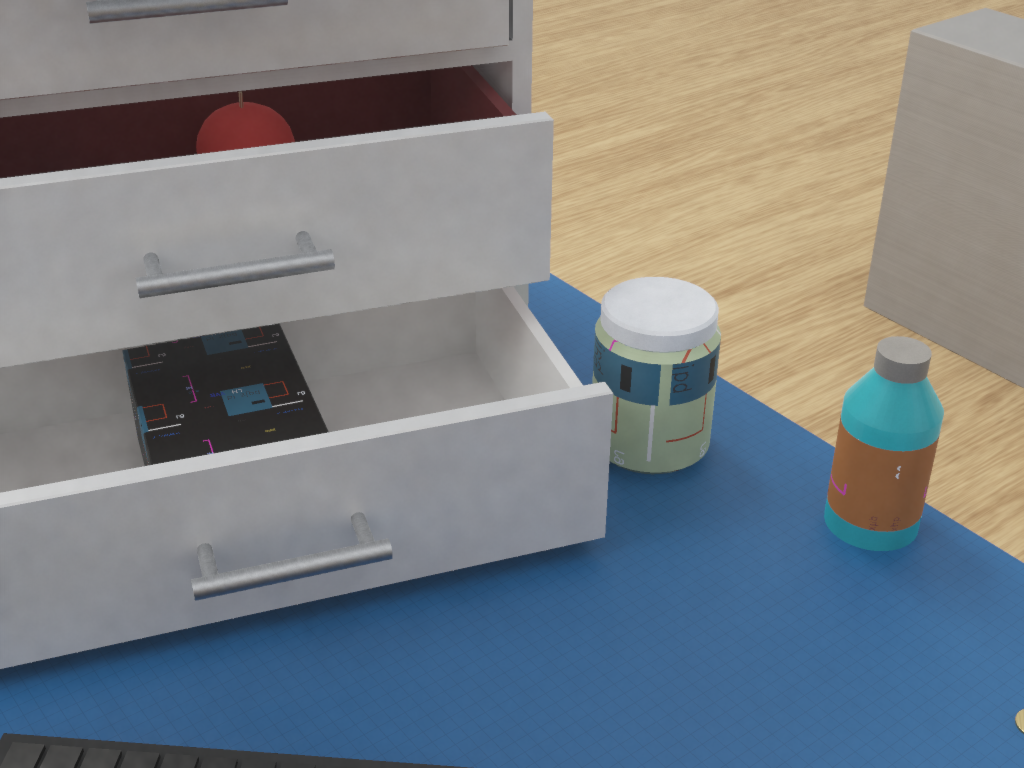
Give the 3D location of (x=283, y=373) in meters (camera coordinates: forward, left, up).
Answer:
(0.812, 0.137, 0.006)

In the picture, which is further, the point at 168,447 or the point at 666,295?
the point at 666,295

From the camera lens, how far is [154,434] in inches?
29.83

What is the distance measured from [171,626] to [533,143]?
33.0 centimetres

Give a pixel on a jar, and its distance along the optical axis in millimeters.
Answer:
(658,371), 818 millimeters

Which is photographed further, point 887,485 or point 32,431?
point 32,431

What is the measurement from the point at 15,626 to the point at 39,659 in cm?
2.6

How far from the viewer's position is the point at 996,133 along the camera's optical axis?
2371 millimetres

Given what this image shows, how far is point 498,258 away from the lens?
0.788m

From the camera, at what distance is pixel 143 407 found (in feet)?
2.559

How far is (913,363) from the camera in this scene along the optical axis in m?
0.750

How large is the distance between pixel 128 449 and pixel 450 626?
0.255 meters

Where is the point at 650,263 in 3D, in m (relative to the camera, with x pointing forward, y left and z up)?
(2.913, -0.299, 0.260)

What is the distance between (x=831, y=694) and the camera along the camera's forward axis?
708 mm

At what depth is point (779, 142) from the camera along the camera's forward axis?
11.394ft

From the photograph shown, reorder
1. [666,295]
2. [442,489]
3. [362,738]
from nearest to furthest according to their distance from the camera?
[362,738], [442,489], [666,295]

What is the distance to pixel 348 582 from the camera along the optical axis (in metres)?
0.746

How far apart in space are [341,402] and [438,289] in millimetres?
156
